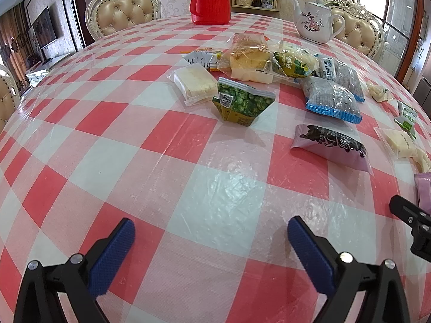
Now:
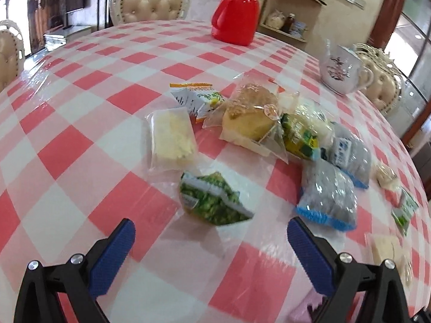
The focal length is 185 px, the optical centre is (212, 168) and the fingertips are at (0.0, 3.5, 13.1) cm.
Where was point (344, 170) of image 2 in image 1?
[336, 82]
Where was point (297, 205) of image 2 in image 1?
[307, 103]
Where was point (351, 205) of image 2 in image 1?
[351, 100]
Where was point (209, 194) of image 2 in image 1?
[239, 90]
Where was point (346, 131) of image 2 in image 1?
[328, 58]
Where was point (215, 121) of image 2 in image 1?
[224, 65]
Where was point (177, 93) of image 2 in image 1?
[187, 57]
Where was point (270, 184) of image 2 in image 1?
[281, 100]
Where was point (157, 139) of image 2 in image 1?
[185, 82]
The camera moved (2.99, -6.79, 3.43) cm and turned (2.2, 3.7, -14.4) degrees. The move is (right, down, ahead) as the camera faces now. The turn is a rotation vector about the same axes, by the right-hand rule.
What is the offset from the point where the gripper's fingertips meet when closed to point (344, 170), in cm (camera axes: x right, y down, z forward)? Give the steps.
In image 1: (336, 82)
Lens distortion: too large to triangulate
Depth by eye ≈ 18.1 cm
Right of the camera ≈ 16.0 cm
Down from the camera ≈ 0.3 cm
From the fingertips = (right, down, depth) - fingertips = (16.0, 0.3, 18.1) - (0.0, 3.5, 13.1) = (16.0, -3.2, 5.0) cm
Would the fingertips close on that exact spot? no
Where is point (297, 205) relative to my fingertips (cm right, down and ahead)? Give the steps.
In image 1: (307, 103)
Lens distortion: too large to triangulate
Depth by eye ≈ 14.3 cm
Right of the camera ≈ 7.3 cm
Down from the camera ≈ 3.2 cm
From the fingertips = (right, down, depth) - fingertips = (7.3, 3.2, 14.3) - (0.0, 3.5, 13.1) = (7.3, -0.3, 1.2) cm
Would the fingertips close on that exact spot? no
